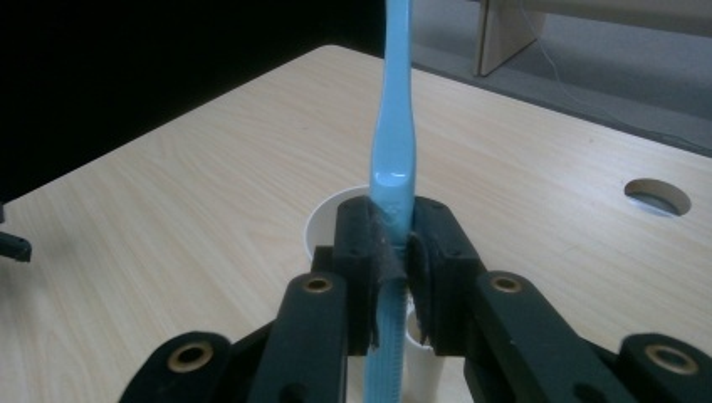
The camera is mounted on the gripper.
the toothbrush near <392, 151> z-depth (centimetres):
9.1
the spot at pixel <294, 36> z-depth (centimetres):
88.2
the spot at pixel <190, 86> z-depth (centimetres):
72.7
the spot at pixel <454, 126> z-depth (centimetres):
43.3
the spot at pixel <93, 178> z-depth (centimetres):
45.4
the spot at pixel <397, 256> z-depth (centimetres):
9.2
